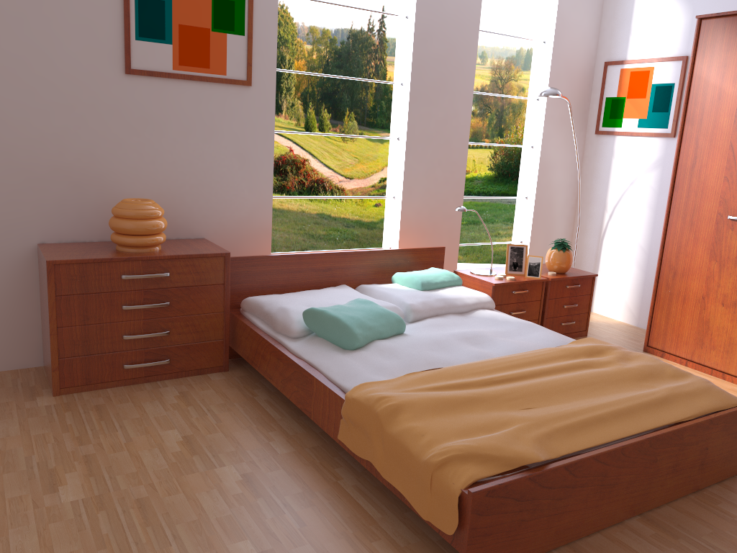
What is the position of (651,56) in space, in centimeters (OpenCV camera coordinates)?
(193, -150, 435)

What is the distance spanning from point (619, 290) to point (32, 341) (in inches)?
151

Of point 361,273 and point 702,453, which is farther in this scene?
point 361,273

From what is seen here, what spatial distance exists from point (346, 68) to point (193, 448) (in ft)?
14.2

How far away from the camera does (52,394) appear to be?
112 inches

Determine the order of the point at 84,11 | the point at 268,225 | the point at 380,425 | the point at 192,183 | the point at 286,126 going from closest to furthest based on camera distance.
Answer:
the point at 380,425, the point at 84,11, the point at 192,183, the point at 268,225, the point at 286,126

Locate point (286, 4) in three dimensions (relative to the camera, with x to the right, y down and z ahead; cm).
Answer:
(-72, -236, 555)

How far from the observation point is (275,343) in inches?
114

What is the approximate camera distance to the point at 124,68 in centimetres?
308

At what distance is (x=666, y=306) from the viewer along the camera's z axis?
3.87 metres

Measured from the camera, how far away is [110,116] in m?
3.10

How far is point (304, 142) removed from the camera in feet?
19.3

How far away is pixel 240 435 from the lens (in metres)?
2.60

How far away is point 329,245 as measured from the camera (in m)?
6.23

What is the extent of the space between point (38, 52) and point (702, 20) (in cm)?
346

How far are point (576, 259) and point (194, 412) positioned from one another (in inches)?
132

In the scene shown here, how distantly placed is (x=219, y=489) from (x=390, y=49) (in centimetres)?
482

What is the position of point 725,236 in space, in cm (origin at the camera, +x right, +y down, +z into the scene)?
(198, -22, 354)

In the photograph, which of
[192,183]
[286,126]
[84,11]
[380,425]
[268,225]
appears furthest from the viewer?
[286,126]

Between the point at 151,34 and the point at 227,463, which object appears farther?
the point at 151,34

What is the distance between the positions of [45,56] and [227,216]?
114 cm

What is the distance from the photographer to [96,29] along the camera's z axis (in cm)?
299

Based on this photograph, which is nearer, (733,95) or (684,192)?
(733,95)
